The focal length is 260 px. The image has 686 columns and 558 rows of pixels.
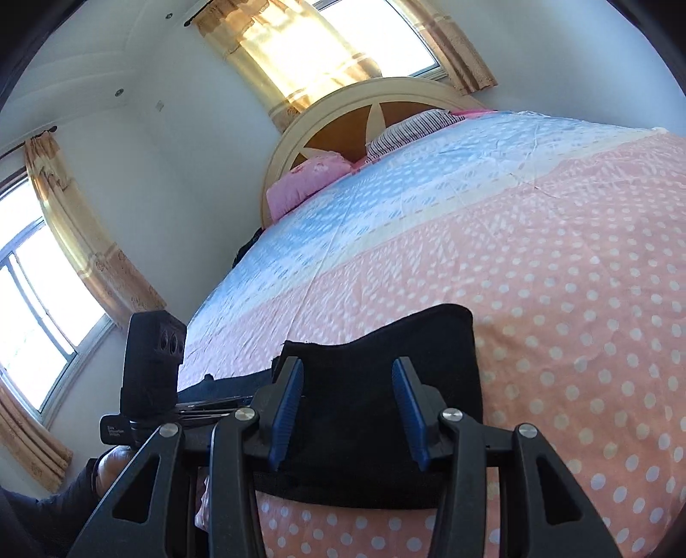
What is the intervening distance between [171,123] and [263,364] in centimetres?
254.3

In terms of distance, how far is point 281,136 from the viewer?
1646 millimetres

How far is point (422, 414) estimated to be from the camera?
3.03 inches

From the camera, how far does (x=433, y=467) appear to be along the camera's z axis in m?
0.062

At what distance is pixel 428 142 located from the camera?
97.6 cm

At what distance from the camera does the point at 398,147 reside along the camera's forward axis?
1.305 meters

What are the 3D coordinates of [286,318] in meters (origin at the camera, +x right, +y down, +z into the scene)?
(-0.100, 0.039, 0.438)

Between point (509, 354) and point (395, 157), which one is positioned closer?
point (509, 354)

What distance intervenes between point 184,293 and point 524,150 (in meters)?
2.114

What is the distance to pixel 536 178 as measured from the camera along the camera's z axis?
0.996ft

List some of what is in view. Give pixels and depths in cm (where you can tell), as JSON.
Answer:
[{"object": "pants", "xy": [428, 343]}, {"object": "headboard", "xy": [343, 125], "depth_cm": 154.6}]

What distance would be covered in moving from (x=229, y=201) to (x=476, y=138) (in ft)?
6.682

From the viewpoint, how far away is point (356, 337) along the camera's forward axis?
27.1 cm

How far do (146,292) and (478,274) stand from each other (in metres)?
1.917

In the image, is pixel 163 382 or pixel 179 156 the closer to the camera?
pixel 163 382

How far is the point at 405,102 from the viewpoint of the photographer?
1379mm

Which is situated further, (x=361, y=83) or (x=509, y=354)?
(x=361, y=83)

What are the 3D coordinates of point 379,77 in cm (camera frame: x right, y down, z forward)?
(22.3, -143.5, 129.7)
